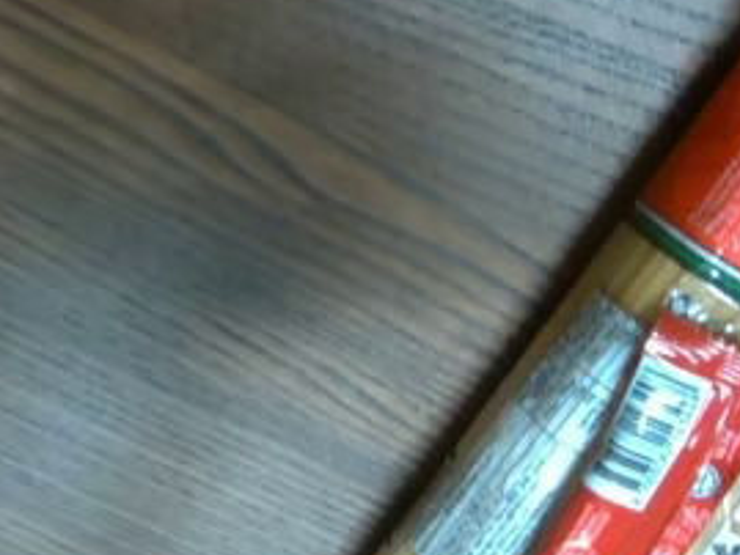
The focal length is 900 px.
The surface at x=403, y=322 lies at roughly 23 cm from the camera.
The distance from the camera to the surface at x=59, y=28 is 20 cm.
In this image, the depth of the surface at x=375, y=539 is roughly 25 cm.
